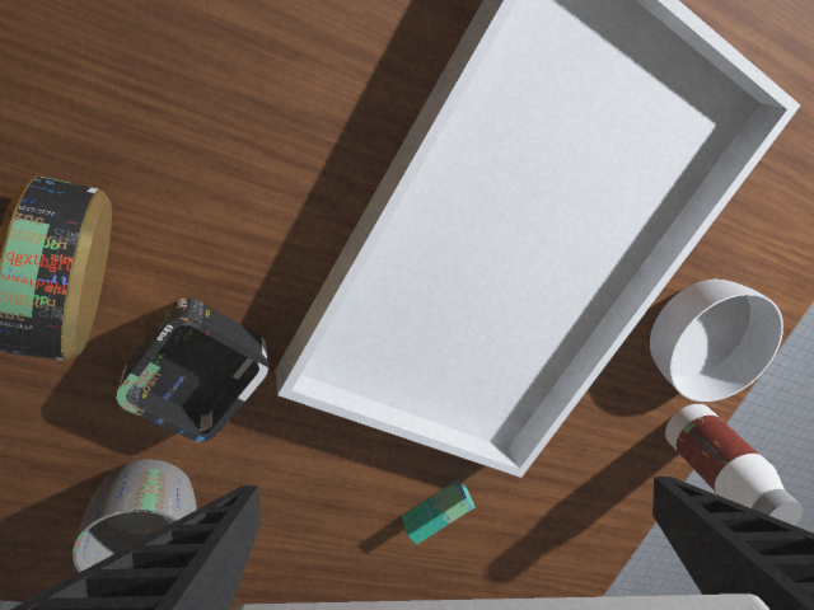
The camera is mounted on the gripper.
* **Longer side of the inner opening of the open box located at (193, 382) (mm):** 62 millimetres
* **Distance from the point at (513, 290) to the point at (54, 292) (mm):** 264 millimetres
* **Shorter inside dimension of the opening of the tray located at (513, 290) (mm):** 182 millimetres
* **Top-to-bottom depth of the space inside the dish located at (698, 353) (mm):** 28 millimetres
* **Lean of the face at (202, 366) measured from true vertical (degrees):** 90 deg
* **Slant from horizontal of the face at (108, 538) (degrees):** 82 deg
